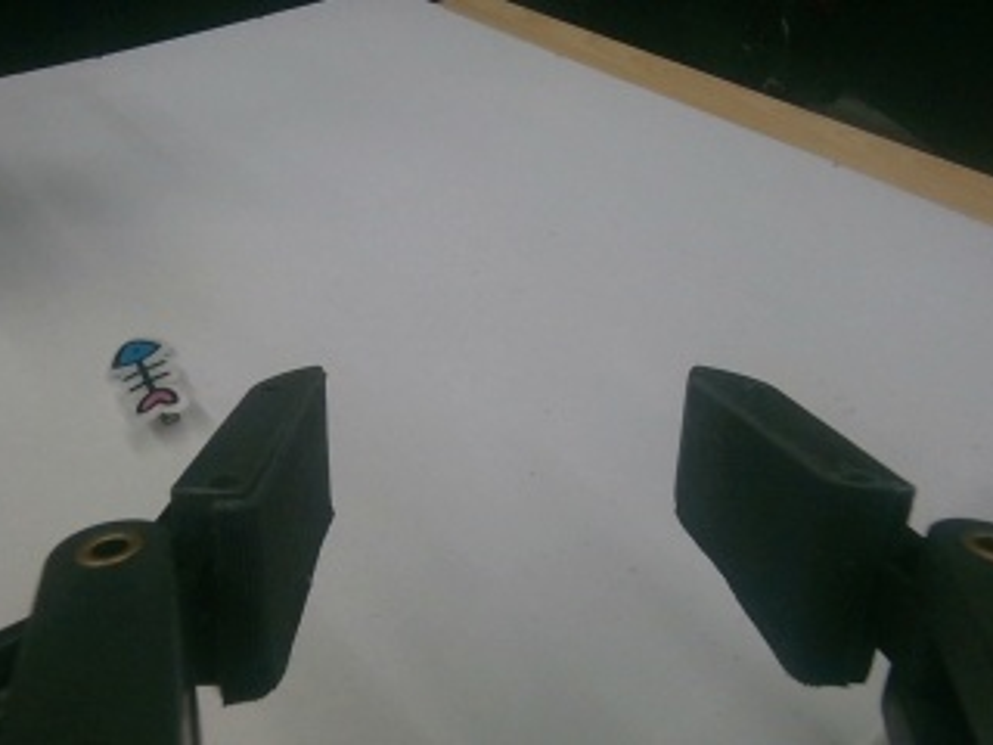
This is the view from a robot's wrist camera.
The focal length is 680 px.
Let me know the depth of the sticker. That's 0.246 meters.
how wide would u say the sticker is About 0.022 meters.
